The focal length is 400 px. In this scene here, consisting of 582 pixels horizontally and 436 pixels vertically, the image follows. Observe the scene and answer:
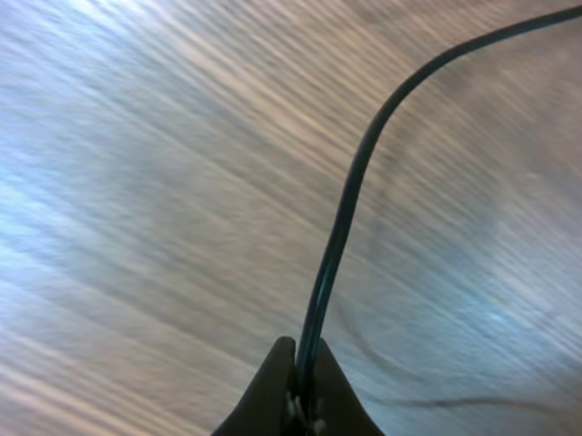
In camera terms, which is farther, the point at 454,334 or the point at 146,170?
the point at 454,334

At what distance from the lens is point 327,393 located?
65 millimetres

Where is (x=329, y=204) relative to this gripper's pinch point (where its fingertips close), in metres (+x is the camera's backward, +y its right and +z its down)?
(-0.052, 0.012, -0.039)

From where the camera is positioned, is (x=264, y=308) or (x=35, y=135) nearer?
(x=35, y=135)

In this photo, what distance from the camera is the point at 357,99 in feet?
0.451

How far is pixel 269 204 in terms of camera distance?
0.146 meters

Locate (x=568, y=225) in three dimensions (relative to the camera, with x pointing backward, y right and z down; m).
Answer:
(-0.157, 0.114, 0.003)

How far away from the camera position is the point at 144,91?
132 millimetres

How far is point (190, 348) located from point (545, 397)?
0.547ft

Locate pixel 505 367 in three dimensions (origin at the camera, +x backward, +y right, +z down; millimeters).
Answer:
(-175, 98, 68)

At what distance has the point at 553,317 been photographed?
0.169 metres

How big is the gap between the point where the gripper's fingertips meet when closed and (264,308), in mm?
64

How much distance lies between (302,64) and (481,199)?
0.281ft

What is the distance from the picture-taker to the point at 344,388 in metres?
0.067

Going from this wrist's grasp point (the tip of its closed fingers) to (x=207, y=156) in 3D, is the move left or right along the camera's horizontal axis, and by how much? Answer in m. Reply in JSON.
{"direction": "left", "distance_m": 0.031}

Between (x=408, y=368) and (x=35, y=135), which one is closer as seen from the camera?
(x=35, y=135)

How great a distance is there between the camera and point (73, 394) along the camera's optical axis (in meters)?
0.164

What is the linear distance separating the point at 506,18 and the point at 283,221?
0.106m

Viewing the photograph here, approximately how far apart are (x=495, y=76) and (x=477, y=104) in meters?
0.011

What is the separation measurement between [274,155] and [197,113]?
0.030 m

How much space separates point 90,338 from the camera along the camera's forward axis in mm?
157

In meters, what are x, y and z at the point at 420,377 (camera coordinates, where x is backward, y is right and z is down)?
(-0.174, 0.058, 0.071)

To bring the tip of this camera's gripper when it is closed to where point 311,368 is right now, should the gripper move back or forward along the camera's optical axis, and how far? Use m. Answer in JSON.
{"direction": "back", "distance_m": 0.020}

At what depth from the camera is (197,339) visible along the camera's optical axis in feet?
0.526
